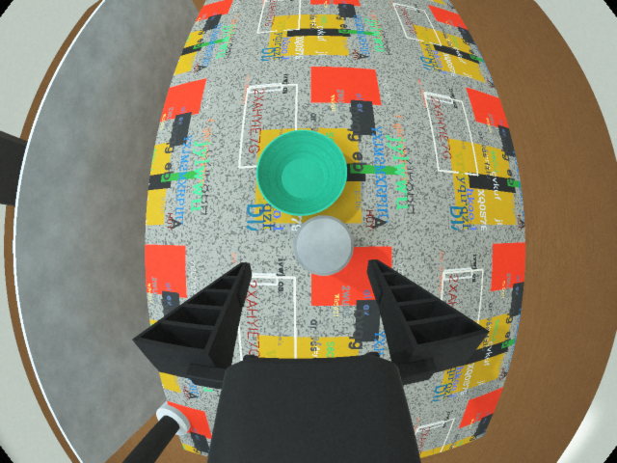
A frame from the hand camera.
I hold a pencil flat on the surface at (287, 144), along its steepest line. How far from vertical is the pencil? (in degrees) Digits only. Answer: 39
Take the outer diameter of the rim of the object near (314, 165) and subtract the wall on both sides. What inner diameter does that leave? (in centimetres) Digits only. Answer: 13.6
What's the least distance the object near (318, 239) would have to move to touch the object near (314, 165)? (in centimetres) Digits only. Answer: 1.1
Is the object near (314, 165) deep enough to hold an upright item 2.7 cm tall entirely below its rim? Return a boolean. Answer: true
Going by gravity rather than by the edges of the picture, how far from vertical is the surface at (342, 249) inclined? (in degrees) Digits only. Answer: 90
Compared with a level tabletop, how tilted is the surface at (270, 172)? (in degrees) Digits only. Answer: 49
